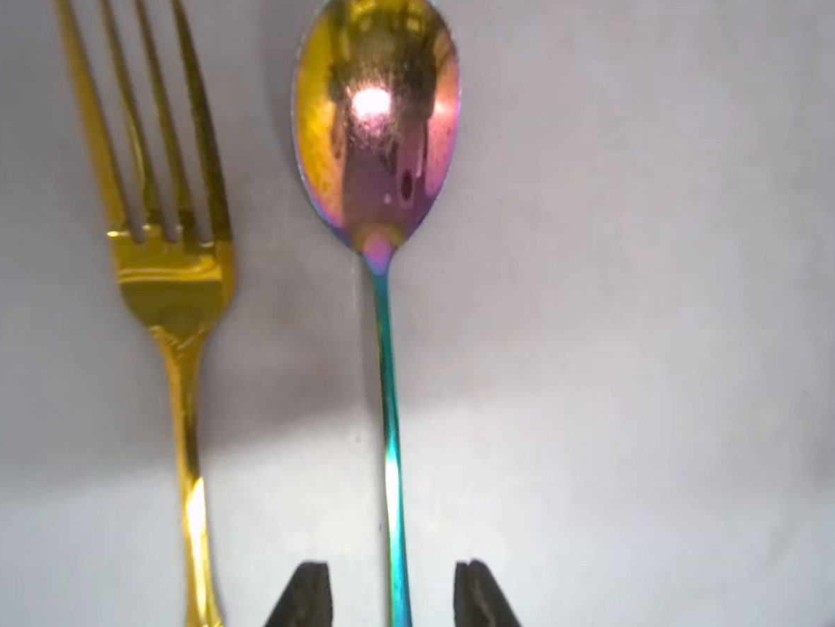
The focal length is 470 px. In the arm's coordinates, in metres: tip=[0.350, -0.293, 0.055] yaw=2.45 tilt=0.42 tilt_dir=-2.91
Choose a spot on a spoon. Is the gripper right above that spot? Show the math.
Spoon: at (376, 74)
Spot straight below the gripper: (365, 491)
Offset right in the image ≈ 0.000 m
Offset up in the image ≈ 0.094 m
Image right, in the arm's axes = (cos(yaw), sin(yaw)) = (cos(2.45), sin(2.45)) = (-0.770, 0.638)
Image up, in the arm's axes = (-sin(yaw), cos(yaw)) = (-0.638, -0.770)
Move = offset right × image right + offset up × image up = 0.000 × (-0.770, 0.638) + 0.094 × (-0.638, -0.770) = (-0.060, -0.072) m
New position = tip + move = (0.350, -0.293) + (-0.060, -0.072) = (0.290, -0.365) m
Distance to move = √((-0.060)² + (-0.072)²) = 0.094 m
Lined up (within 0.02 m)? 0.094 ≥ 0.02, so no
